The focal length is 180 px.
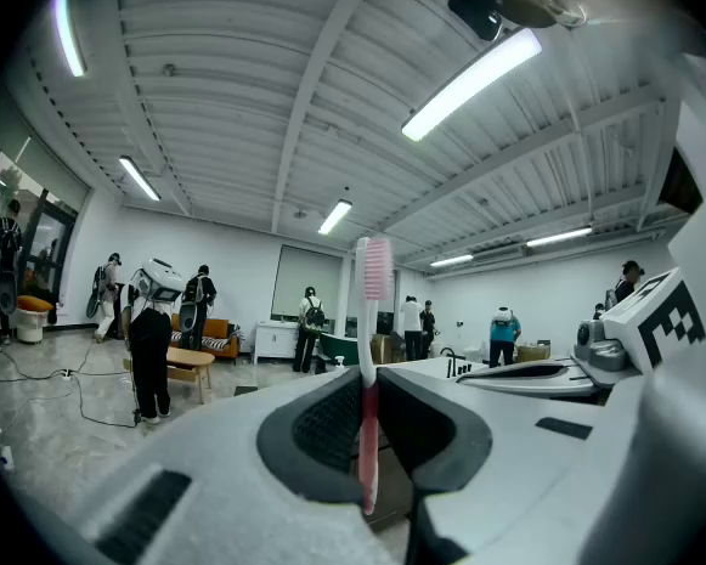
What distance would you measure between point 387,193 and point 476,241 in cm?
226.9

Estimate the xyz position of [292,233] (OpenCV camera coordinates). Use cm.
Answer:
(-141.1, -111.8, 409.4)

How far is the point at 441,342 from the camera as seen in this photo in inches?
211.41

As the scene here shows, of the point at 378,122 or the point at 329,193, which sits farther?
the point at 329,193

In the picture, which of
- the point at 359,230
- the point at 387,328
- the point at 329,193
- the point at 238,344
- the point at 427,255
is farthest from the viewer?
the point at 387,328

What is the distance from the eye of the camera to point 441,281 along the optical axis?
222.82 inches

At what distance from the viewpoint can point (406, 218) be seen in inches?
111.87

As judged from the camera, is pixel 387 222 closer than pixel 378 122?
No

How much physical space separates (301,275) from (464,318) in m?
4.707

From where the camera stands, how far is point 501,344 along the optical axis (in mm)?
2794

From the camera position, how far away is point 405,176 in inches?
84.65

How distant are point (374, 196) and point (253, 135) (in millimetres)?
1841

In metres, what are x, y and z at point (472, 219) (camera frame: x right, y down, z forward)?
(2.141, -1.154, 2.832)

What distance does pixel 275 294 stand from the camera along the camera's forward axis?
409.7 centimetres

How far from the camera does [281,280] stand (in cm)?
419.5

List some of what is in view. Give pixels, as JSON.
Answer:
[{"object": "toothbrush", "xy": [368, 359]}]

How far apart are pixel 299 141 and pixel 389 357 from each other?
454.4cm

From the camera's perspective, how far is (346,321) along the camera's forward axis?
4919 millimetres
